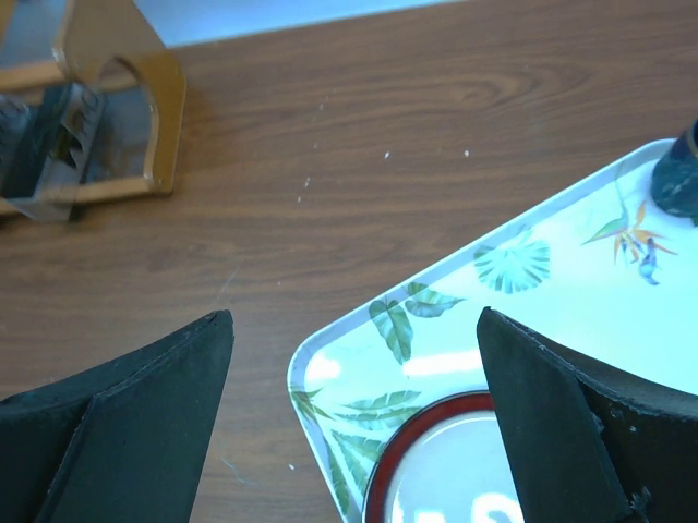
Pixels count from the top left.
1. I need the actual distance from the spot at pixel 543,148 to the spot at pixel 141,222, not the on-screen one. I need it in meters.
About 0.459 meters.
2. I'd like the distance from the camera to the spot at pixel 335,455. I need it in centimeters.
About 37.1 centimeters.
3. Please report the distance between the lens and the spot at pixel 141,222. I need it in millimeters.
About 506 millimeters.
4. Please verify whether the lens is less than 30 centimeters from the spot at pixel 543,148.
No.
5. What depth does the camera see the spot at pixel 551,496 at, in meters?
About 0.094 meters.
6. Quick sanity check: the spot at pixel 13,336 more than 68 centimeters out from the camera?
No.
